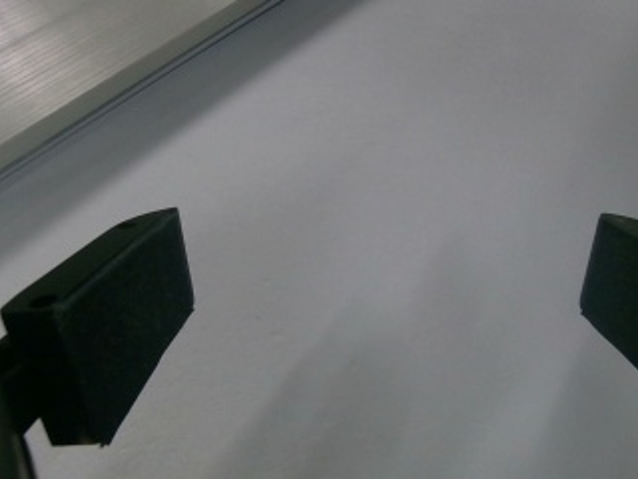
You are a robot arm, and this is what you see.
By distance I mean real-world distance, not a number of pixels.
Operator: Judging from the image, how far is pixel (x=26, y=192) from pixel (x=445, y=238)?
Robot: 179mm
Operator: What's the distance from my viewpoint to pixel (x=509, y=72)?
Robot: 214mm
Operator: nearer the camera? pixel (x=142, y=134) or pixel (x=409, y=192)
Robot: Pixel (x=409, y=192)
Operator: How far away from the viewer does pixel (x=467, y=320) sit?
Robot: 146mm
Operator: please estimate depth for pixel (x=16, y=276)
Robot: 175mm
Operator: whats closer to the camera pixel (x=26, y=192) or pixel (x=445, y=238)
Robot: Pixel (x=445, y=238)
